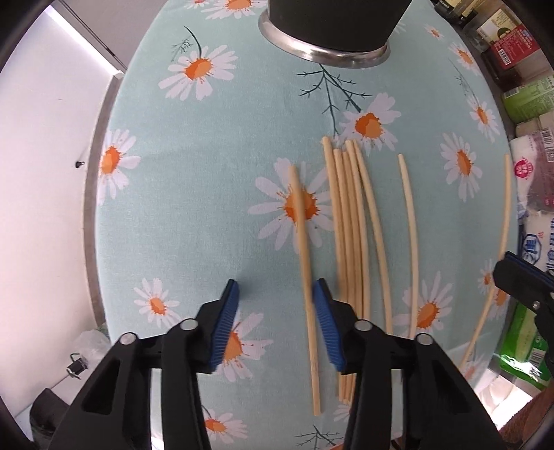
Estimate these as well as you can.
The surface at (x=263, y=117) — depth, in meters? Format: JSON
=> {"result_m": 0.123}
What's the z-distance of the surface at (x=135, y=211) from the camera, in meters? Format: JSON
=> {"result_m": 0.123}
Straight-line distance, the surface at (x=135, y=211) to the surface at (x=240, y=225), in meters? Format: JSON
=> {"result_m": 0.077}
